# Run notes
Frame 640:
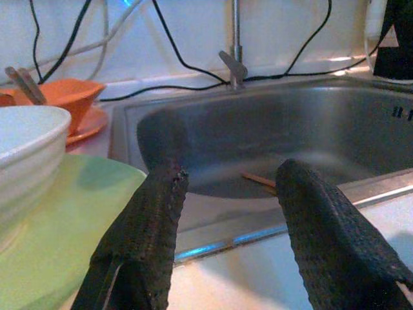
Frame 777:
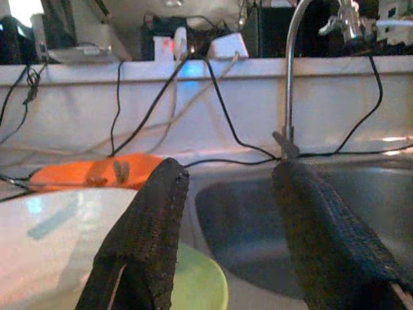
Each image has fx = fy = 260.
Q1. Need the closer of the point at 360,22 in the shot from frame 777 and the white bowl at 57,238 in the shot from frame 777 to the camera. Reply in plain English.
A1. The white bowl at 57,238 in the shot from frame 777, it seems.

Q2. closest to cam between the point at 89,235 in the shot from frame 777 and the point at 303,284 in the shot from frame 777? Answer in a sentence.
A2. The point at 303,284 in the shot from frame 777 is in front.

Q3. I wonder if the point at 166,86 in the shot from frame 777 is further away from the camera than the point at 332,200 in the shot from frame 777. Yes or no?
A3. yes

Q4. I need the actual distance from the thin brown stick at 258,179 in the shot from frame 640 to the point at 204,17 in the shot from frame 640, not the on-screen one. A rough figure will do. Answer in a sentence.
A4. My estimate is 0.35 m.

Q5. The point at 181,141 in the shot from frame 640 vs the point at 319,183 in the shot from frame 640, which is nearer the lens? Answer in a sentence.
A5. Pretty sure it's the point at 319,183 in the shot from frame 640.

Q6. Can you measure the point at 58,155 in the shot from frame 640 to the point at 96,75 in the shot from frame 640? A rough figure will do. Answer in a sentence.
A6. It comes to 0.42 m.

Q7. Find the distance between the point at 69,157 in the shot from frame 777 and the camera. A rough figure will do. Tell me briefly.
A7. Somewhere near 0.54 m.

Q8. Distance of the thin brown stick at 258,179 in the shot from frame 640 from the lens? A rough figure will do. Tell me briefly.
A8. 0.54 m.

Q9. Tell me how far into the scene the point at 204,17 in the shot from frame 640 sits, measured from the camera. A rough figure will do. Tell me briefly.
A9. Around 0.53 m.

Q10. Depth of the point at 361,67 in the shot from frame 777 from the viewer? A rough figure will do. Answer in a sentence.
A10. The depth is 0.59 m.

